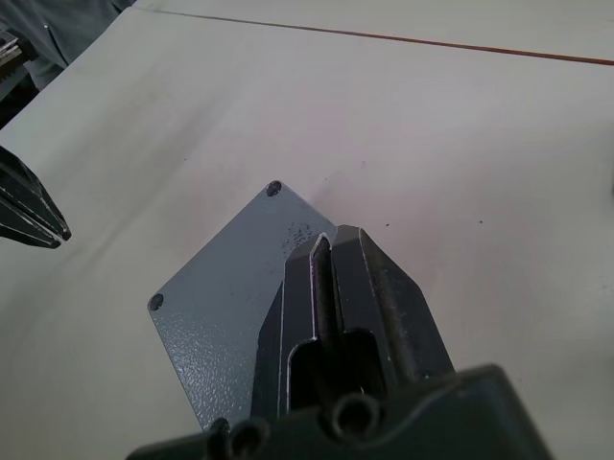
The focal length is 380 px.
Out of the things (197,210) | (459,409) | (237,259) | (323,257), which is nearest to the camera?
(459,409)

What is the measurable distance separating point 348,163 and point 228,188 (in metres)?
0.075

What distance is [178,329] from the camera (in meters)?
0.119

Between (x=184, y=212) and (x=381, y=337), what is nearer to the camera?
(x=381, y=337)

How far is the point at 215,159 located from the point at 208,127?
0.129 ft

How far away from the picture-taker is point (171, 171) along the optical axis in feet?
0.865

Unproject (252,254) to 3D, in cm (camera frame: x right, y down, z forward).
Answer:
(-1.9, 0.9, 12.8)

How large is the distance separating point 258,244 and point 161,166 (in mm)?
175

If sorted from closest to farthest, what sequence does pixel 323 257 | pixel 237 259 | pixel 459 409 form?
pixel 459 409 < pixel 323 257 < pixel 237 259

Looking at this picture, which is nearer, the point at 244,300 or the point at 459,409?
the point at 459,409

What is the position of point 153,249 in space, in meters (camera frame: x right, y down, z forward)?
(-0.096, 0.013, 0.230)

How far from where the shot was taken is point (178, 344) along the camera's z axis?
0.115 metres

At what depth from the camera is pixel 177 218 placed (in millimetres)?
235

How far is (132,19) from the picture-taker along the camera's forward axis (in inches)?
17.85

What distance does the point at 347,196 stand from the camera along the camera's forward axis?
19.9cm

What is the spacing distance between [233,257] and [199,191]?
124 mm

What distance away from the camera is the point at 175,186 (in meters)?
0.253

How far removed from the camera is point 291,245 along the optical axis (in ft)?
0.415

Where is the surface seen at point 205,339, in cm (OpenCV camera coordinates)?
(-3.1, 3.4, 11.3)

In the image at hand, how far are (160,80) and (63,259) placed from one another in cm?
18.7

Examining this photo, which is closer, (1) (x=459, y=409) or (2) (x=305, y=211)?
(1) (x=459, y=409)

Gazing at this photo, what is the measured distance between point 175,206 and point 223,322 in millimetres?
148

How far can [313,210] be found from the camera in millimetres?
134
